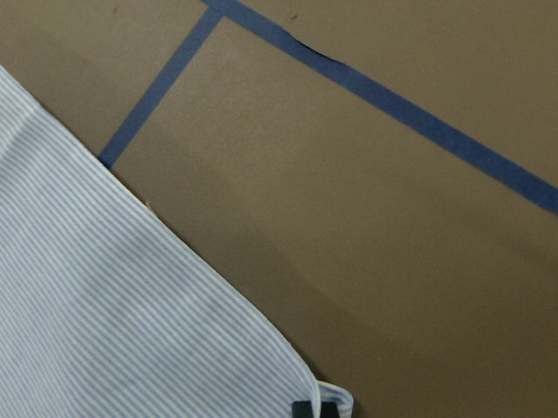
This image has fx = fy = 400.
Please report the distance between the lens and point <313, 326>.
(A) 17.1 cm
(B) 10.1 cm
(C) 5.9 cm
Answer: A
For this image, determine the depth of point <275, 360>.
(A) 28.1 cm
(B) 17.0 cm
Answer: B
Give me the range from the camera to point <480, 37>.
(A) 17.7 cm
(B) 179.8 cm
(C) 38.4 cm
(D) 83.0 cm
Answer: A
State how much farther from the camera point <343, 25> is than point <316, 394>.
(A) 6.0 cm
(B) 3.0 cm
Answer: B
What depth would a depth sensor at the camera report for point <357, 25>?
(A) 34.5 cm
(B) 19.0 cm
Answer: B
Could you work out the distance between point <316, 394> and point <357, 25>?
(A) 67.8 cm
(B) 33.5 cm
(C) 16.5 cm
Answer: C
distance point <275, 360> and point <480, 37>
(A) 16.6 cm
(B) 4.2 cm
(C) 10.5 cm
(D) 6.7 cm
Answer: A
